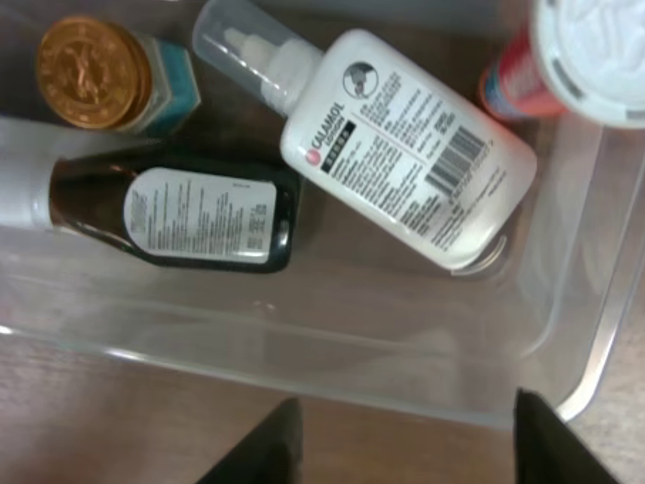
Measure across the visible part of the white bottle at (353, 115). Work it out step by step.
Real span ≈ 6.0 cm
Opposite edges: (310, 178), (397, 53)
Span in pixels = sqrt((397 - 310)^2 + (178 - 53)^2) = 152 px
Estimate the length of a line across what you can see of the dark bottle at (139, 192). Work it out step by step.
Real span ≈ 4.2 cm
Opposite edges: (129, 252), (148, 147)
Span in pixels = sqrt((148 - 129)^2 + (252 - 147)^2) = 107 px
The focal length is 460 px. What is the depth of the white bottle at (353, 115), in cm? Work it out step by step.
Distance from the camera = focal length * real span / span in pixels = 460 * 6.0 / 152 = 18.2 cm
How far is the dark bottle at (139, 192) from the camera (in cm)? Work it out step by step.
Distance from the camera = focal length * real span / span in pixels = 460 * 4.2 / 107 = 18.1 cm
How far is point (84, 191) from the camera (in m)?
0.18
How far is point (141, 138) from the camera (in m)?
0.20
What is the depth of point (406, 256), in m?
0.23
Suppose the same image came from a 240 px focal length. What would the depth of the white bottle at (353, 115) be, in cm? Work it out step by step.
Distance from the camera = focal length * real span / span in pixels = 240 * 6.0 / 152 = 9.5 cm
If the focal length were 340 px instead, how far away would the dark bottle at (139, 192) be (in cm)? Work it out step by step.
Distance from the camera = focal length * real span / span in pixels = 340 * 4.2 / 107 = 13.3 cm
